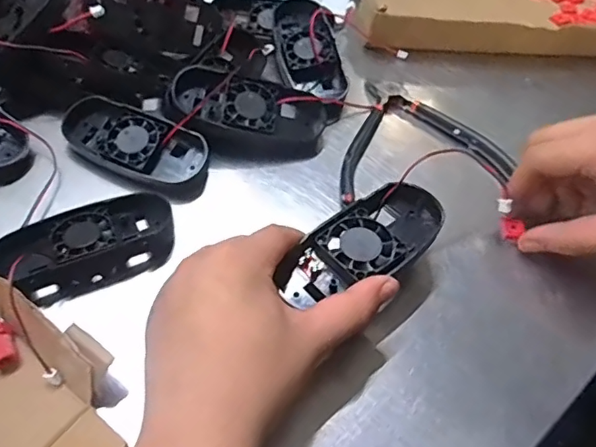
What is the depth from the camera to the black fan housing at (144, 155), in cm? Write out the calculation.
Opposite edges: (66, 112), (208, 176)
Actual span parallel to the image plane ≈ 11.5 cm
Apparent span = sqrt((208 - 66)^2 + (176 - 112)^2) = 156 px
Focal length ≈ 510 px
Distance from the camera = focal length * actual span / apparent span = 510 * 11.5 / 156 = 37.6 cm
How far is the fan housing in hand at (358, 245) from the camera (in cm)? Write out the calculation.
Opposite edges: (279, 293), (440, 202)
Actual span parallel to the image plane ≈ 11.0 cm
Apparent span = sqrt((440 - 279)^2 + (293 - 202)^2) = 185 px
Distance from the camera = focal length * actual span / apparent span = 510 * 11.0 / 185 = 30.3 cm
